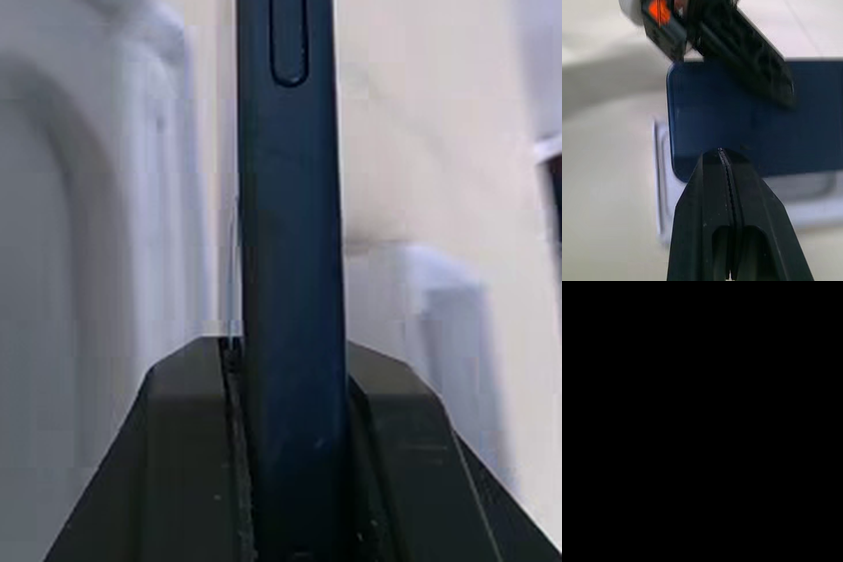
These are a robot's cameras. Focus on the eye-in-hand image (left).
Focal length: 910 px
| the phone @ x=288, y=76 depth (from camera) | 79 millimeters |
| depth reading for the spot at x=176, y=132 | 227 millimeters |
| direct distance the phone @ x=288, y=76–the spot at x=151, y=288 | 129 millimeters |
